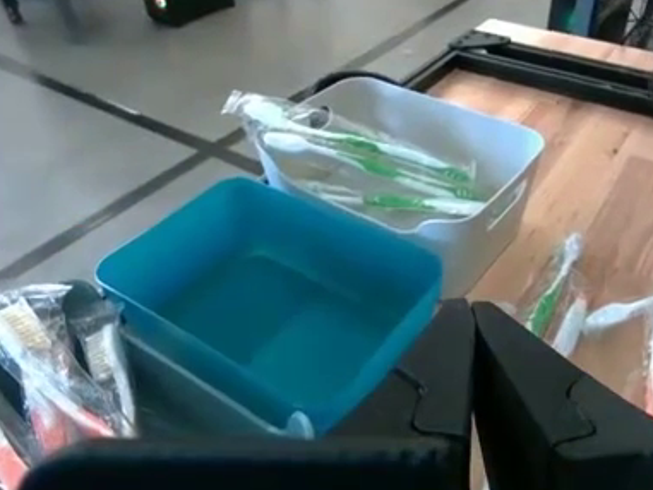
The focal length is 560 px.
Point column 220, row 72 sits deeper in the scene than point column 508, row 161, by 2390 mm.
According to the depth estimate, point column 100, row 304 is 336 mm from the camera.
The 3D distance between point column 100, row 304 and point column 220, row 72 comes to 2663 mm.
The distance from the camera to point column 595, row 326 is 353 mm.
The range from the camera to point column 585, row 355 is 343 mm.
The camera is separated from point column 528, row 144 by 407 mm.
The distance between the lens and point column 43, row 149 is 2384 mm.
